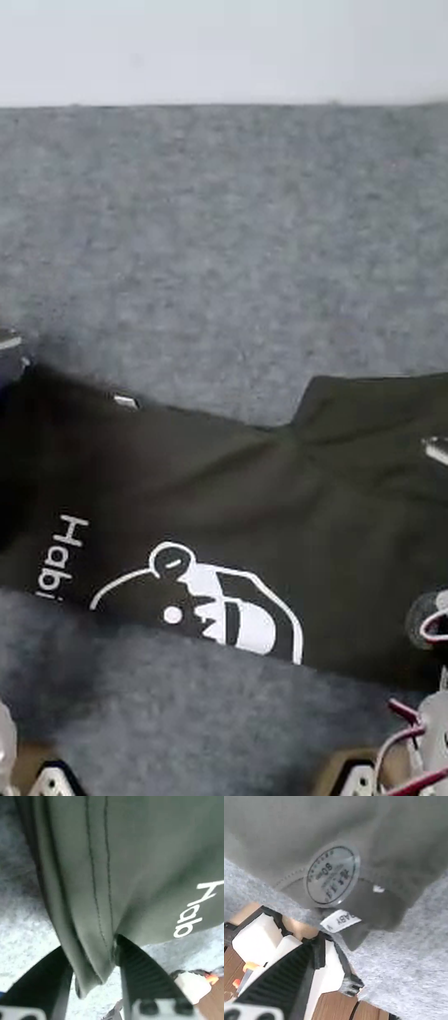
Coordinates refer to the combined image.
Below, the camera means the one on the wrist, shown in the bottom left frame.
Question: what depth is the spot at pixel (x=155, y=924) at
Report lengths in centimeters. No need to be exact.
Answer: I'd say 13 centimeters.

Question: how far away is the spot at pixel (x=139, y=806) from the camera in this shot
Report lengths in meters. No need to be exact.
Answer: Approximately 0.08 meters.

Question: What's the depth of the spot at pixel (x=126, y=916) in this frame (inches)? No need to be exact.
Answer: Looks like 5 inches.

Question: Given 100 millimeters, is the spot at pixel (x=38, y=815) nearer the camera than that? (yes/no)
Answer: Yes

